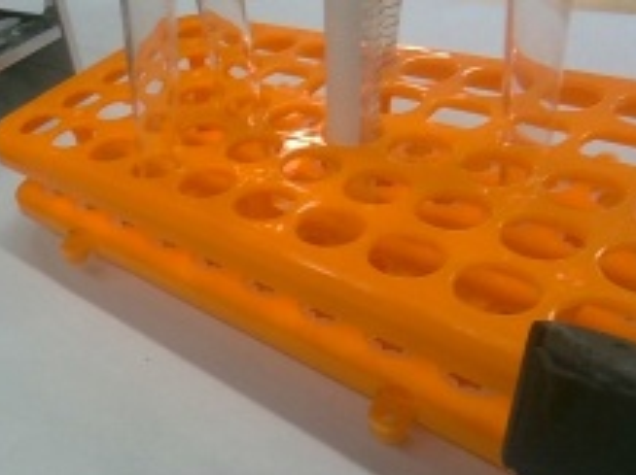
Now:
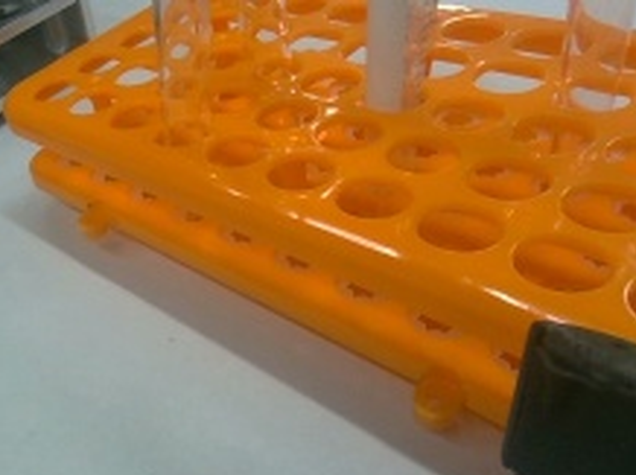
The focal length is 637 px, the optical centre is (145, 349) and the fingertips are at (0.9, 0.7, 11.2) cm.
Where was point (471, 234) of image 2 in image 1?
[416, 261]
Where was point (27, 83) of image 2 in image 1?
[13, 116]
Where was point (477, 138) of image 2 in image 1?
[426, 171]
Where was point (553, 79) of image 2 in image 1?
[498, 116]
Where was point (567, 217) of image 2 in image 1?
[504, 245]
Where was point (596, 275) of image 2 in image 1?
[525, 299]
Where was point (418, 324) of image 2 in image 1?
[374, 345]
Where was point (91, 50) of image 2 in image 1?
[75, 85]
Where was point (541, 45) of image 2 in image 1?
[491, 83]
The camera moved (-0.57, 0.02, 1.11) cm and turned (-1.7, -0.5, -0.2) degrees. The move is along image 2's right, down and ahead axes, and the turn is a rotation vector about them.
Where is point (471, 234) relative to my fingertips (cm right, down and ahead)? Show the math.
Same point in image 1: (416, 261)
Lens distortion: small
With the camera's turn undone = (416, 261) rotated by (1.7, 0.5, 0.2) degrees = (424, 242)
Disparity in x = 424 - 471 = -47 px
Pixels from centre = 424 - 145 = 279 px
Depth = (focal length * move right - pixels from centre * move ahead) / disparity = (637 * (-0.57) - 279 * 1.11) / (-47) = (-363.09 - 309.69) / (-47) = -672.78 / (-47) = 14.3 cm
Right of the camera = (x - centre x) * depth / focal length = (471 - 145) * 14.3 / 637 = 7.3 cm
Down from the camera = (y - centre y) * depth / focal length = (234 - 349) * 14.3 / 637 = -2.6 cm
Offset = (right, down, depth) - fingertips = (7.3, -2.6, 14.3) - (0.9, 0.7, 11.2) = (6.4, -3.3, 3.1) cm
Between the fingers? no
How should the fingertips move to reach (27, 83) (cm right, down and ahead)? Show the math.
Same point in image 1: (13, 116)
Lens distortion: small, but the parallax is too slight for a reliable depth
Depth ≈ 24.4 cm
Right of the camera = (x - centre x) * depth / focal length = (27 - 145) * 24.4 / 637 = -4.5 cm
Down from the camera = (y - centre y) * depth / focal length = (83 - 349) * 24.4 / 637 = -10.2 cm
Offset = (right, down, depth) - fingertips = (-4.5, -10.2, 24.4) - (0.9, 0.7, 11.2) = (-5.4, -10.9, 13.2) cm
Between the fingers? no
